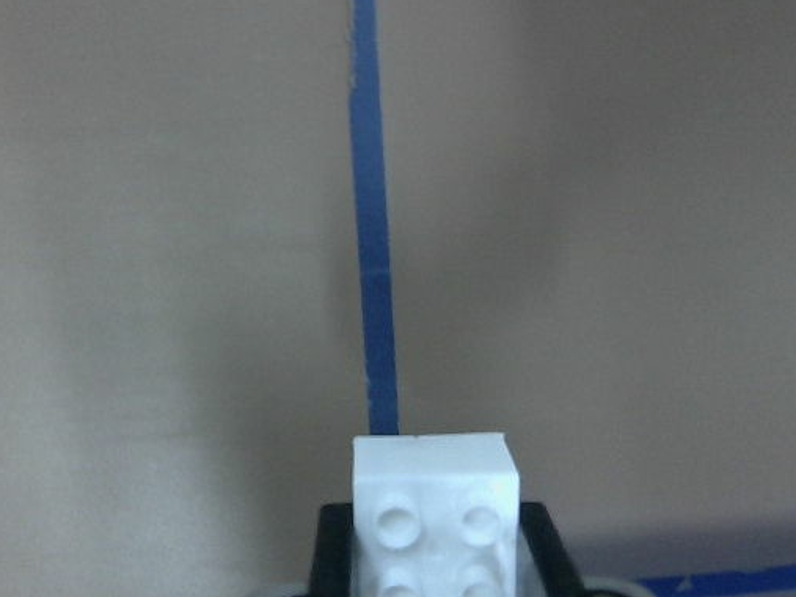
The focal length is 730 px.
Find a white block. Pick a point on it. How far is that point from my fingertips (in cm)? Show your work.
Where the fingertips would meet: at (431, 548), depth ≈ 16.0 cm
White block: at (435, 497), depth ≈ 14.1 cm
Forward = object depth - fingertip depth = 14.1 - 16.0 = -1.9 cm
Right of the fingertips ≈ -0.1 cm
Down from the fingertips ≈ -1.7 cm
Total distance = √(forward² + right² + down²) = √((-1.9)² + (-0.1)² + (-1.7)²) = 2.6 cm
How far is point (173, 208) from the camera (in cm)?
22.7
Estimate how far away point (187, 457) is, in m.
0.24
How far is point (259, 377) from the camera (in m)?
0.24
